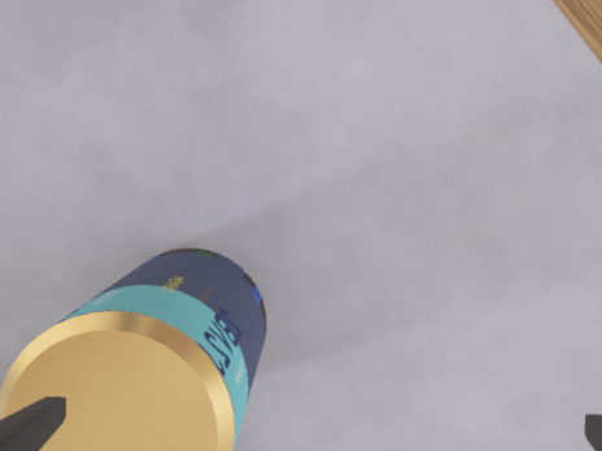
Comparing how far the can at [143, 386] and pixel [483, 51] are from the camera, the farther is pixel [483, 51].
Of pixel [131, 450] and pixel [21, 18], the one in front from the camera's view is pixel [131, 450].
The distance between the lens and pixel [291, 390] is 12.5 in.
The 3D distance between pixel [131, 450] and the can at [143, 386] comes to 0.7 in.
